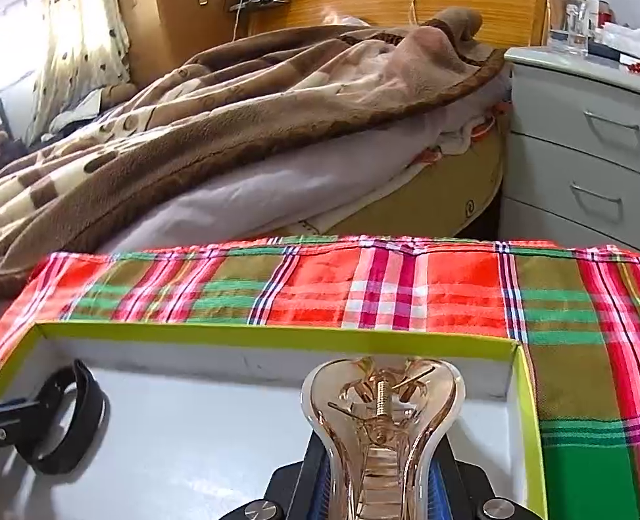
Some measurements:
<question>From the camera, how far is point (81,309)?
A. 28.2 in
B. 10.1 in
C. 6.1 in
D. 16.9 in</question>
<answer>B</answer>
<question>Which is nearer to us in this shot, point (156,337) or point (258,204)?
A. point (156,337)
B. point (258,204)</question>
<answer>A</answer>
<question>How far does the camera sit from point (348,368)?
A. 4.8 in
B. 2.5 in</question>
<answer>A</answer>
